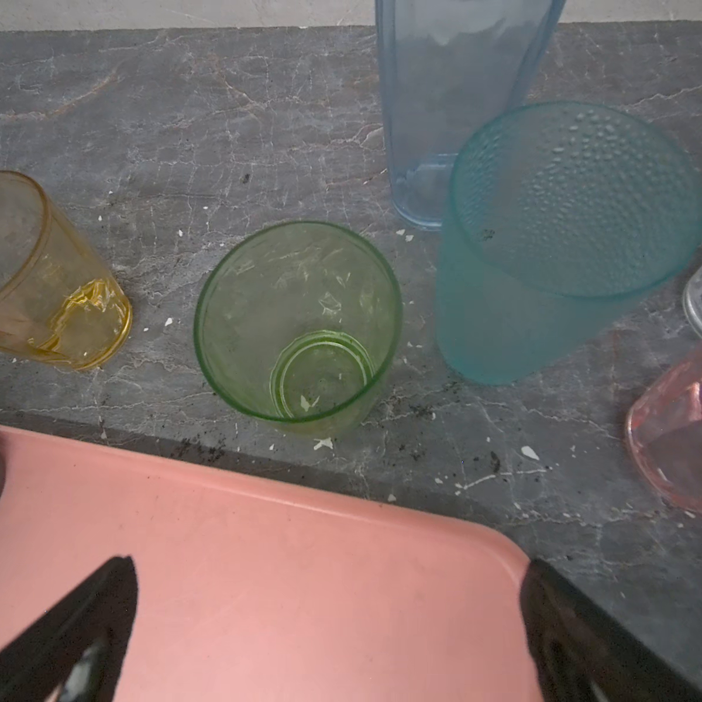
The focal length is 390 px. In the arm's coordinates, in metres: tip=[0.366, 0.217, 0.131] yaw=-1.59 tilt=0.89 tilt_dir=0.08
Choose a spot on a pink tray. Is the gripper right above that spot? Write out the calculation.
Pink tray: at (311, 595)
Where the gripper would land: (352, 555)
Offset right in the picture: about -0.021 m
Offset up in the picture: about -0.017 m
Picture right, in the arm's axes = (cos(yaw), sin(yaw)) = (cos(-1.59), sin(-1.59)) = (-0.019, -1.000)
Picture up, in the arm's axes = (-sin(yaw), cos(yaw)) = (1.000, -0.019)
Move = offset right * picture right + offset up * picture up = -0.021 * (-0.019, -1.000) + (-0.017) * (1.000, -0.019) = (-0.017, 0.021) m
New position = tip + move = (0.366, 0.217) + (-0.017, 0.021) = (0.349, 0.238) m
Distance to move = sqrt((-0.017)^2 + 0.021^2) = 0.027 m
Lined up (within 0.02 m)? 0.027 >= 0.02, so no
